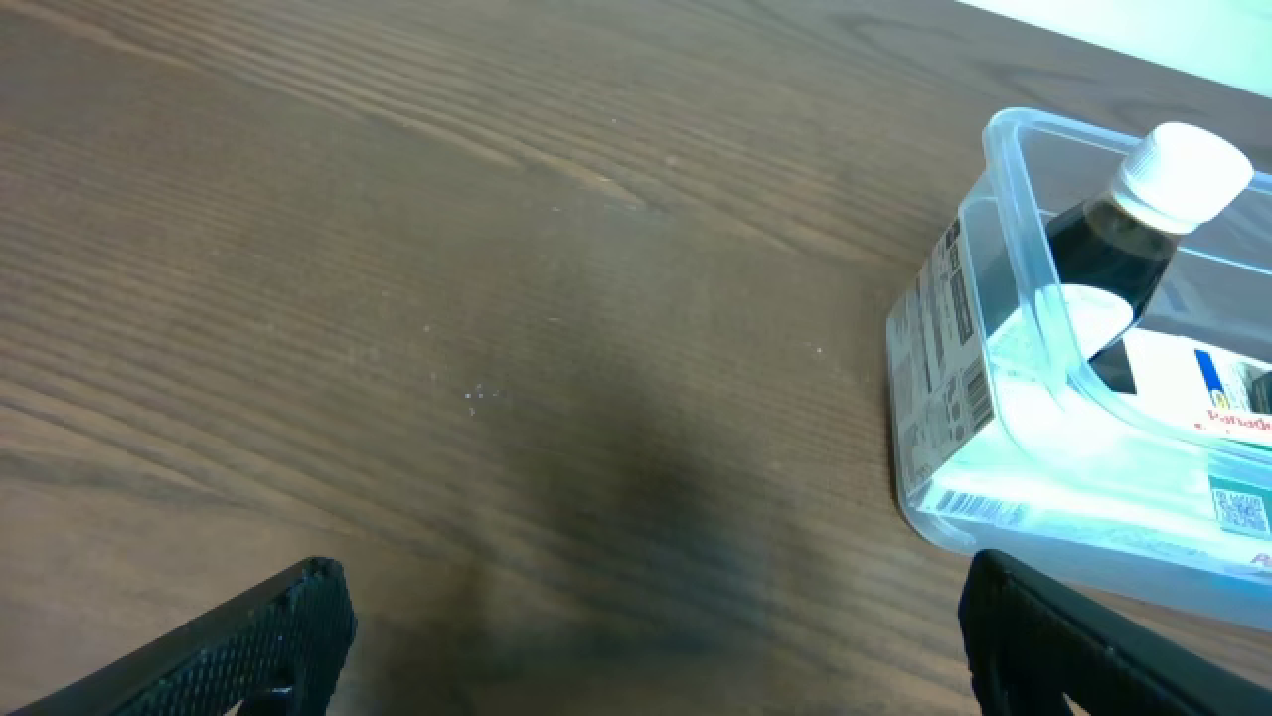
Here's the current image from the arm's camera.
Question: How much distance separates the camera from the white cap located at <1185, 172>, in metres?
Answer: 0.190 m

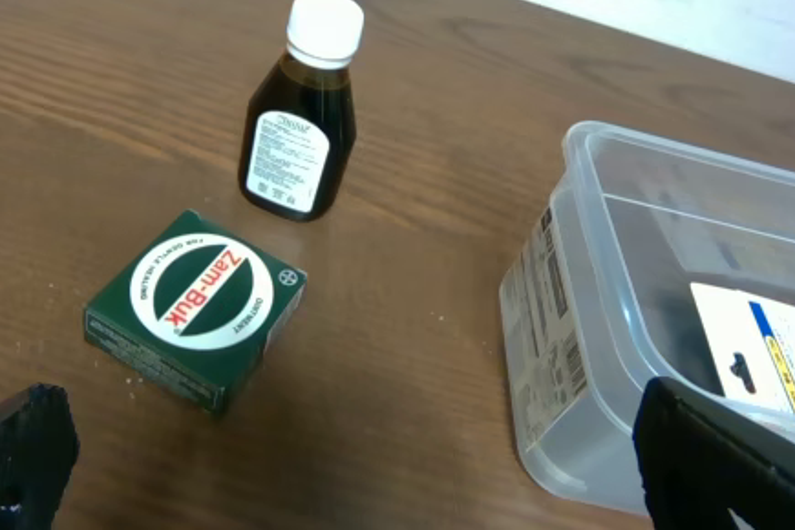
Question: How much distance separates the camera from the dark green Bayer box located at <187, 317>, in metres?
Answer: 0.229 m

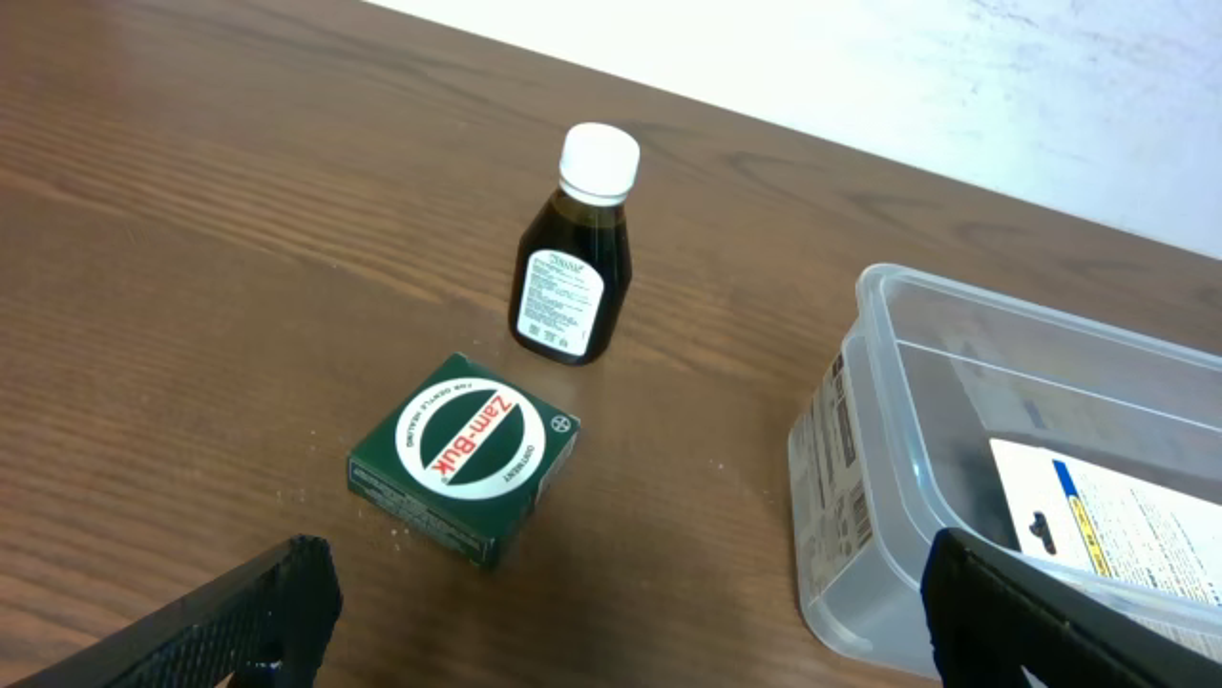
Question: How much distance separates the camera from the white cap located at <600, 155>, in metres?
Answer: 0.241 m

